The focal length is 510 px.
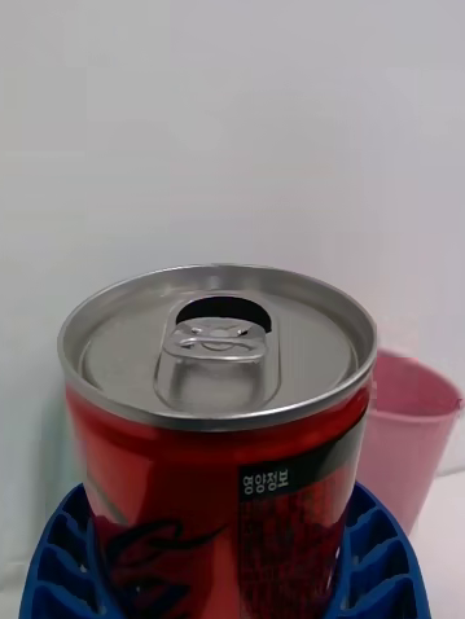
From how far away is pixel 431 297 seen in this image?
56.7 cm

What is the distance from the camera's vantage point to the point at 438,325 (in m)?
0.59

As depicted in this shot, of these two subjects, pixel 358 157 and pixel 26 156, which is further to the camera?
pixel 358 157

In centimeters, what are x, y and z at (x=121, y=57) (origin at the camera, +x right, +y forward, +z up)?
(-7.4, 33.8, 16.7)

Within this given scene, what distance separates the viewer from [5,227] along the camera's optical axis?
337 mm

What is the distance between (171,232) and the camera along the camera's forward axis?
394 millimetres

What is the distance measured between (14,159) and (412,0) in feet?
1.15

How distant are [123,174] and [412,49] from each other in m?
0.28

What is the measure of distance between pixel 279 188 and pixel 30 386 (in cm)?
25.3

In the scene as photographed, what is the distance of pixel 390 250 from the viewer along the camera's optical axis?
51.2cm

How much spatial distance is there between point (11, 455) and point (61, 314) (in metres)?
0.12

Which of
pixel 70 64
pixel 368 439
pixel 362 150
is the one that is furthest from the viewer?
pixel 362 150

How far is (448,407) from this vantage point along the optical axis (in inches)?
16.91

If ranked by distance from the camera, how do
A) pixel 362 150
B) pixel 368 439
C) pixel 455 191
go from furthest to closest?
pixel 455 191 → pixel 362 150 → pixel 368 439

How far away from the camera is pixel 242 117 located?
392 millimetres

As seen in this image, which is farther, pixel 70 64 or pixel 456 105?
pixel 456 105

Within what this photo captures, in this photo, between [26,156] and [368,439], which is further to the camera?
[368,439]

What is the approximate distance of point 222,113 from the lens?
1.256 feet

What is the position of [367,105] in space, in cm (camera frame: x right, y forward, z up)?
(11.7, 44.3, 17.7)

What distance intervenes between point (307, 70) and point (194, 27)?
0.327ft

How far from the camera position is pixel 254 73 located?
385 millimetres

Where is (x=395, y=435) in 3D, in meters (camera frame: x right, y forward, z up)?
(0.120, 0.374, -0.093)

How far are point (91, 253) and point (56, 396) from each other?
0.12m
